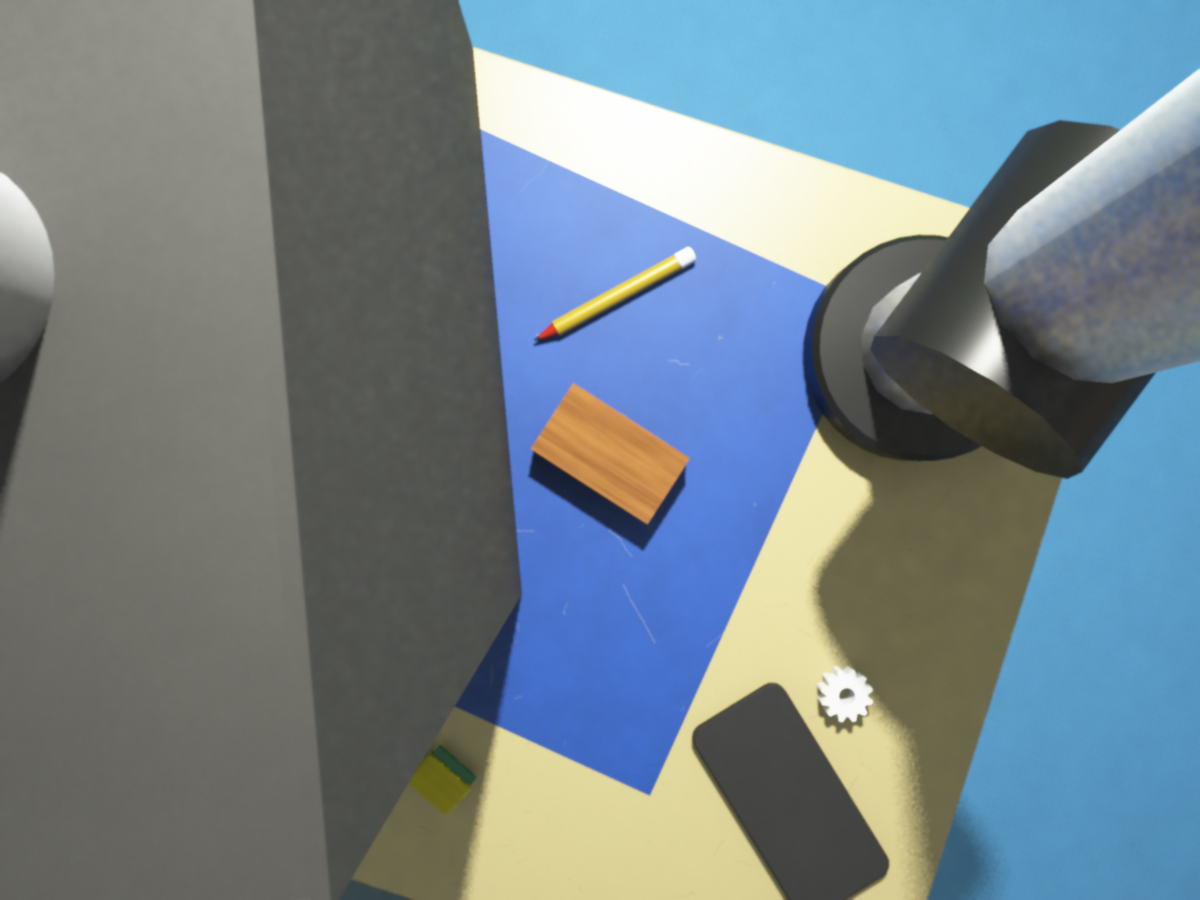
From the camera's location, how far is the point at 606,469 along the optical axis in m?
0.621

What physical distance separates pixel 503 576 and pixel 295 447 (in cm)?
35.9

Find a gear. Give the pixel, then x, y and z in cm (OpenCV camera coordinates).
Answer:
(851, 701), at (16.0, 16.0, 63.6)

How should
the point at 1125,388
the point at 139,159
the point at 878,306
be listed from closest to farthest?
the point at 139,159 < the point at 1125,388 < the point at 878,306

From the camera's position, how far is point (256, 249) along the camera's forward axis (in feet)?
0.623

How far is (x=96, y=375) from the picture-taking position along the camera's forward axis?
0.622ft

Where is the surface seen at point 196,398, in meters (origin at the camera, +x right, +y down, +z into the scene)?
(-0.076, -0.010, 0.189)

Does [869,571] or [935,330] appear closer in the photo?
[935,330]

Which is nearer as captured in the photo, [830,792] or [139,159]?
[139,159]

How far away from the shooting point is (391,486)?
27.6 cm

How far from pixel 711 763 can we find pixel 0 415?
1.731 ft

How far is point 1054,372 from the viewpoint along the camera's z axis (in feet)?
1.305

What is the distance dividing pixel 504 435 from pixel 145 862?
0.445m

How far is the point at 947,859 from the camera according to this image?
4.466 ft

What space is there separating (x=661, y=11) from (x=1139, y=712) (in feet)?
3.803

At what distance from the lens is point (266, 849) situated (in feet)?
0.618

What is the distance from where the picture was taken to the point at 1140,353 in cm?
33.8

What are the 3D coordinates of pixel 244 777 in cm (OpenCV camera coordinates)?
(-6.7, 6.2, 18.8)

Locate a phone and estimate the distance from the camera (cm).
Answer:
(789, 797), 63.8 cm
